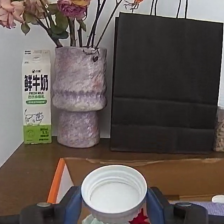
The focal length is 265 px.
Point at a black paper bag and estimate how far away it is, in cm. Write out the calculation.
Location: (165, 82)
Endpoints: (162, 152), (170, 17)
Span in pixels = √((170 − 162)² + (152 − 17)²) = 135 px
Real span ≈ 32.6 cm
Distance from the camera = focal length × real span / span in pixels = 265 × 32.6 / 135 = 64.0 cm
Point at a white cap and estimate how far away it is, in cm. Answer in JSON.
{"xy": [114, 197], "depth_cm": 15.3}
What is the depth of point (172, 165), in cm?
41.3
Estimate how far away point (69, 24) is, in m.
0.544
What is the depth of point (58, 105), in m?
0.612
